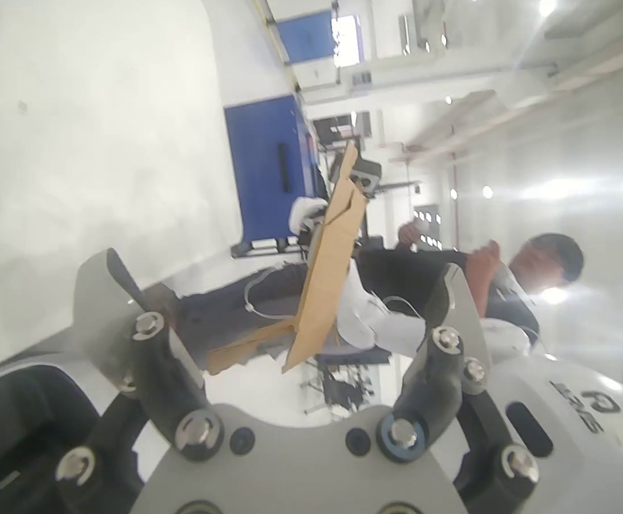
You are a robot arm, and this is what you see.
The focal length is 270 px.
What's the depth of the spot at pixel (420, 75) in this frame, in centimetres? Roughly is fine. Looks like 603 centimetres.
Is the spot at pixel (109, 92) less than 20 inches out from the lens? yep
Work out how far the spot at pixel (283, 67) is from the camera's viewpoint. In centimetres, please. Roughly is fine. I'd estimate 556 centimetres.
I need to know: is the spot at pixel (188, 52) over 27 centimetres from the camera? yep
